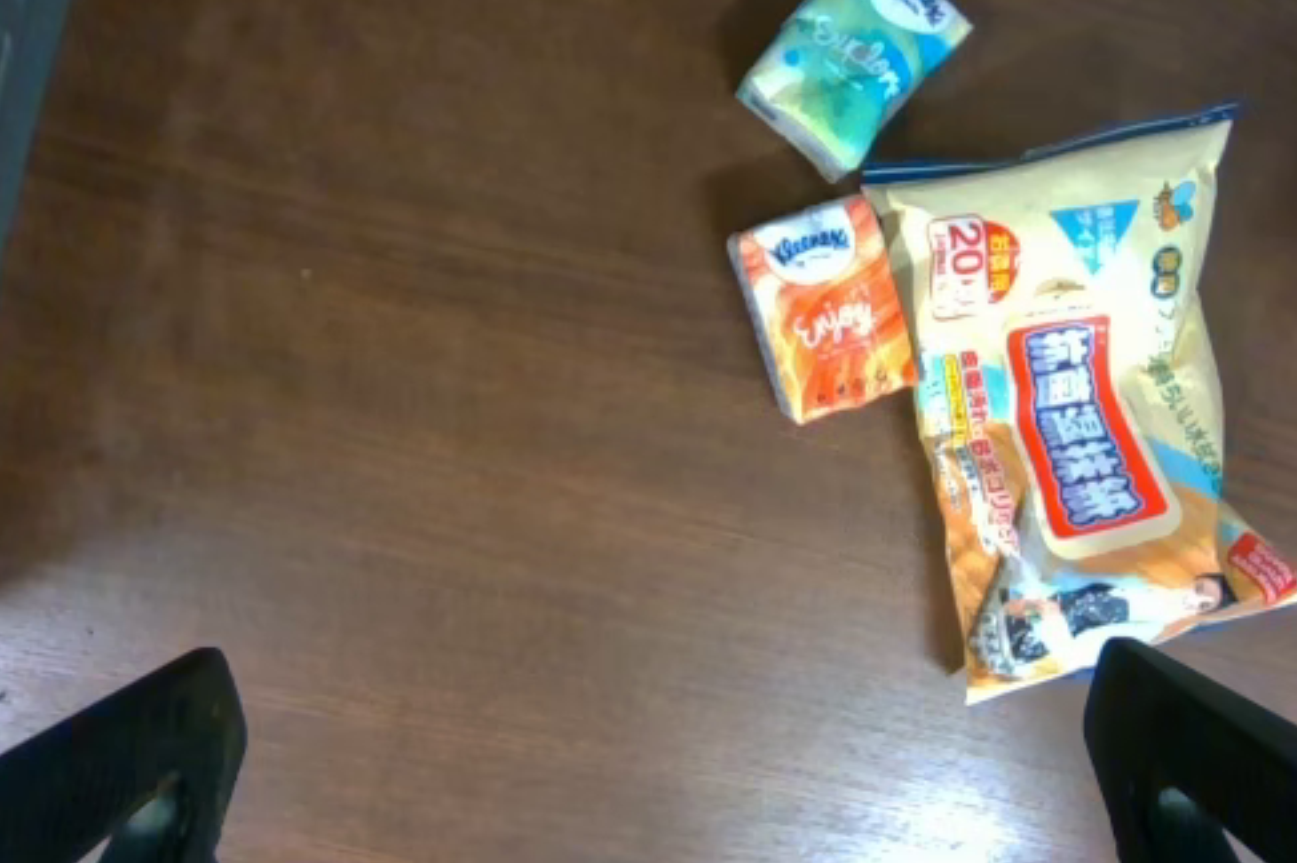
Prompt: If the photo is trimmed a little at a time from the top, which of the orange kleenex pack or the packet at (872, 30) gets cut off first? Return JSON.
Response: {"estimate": "the packet"}

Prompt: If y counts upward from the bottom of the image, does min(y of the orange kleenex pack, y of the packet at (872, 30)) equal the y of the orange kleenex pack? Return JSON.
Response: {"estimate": "yes"}

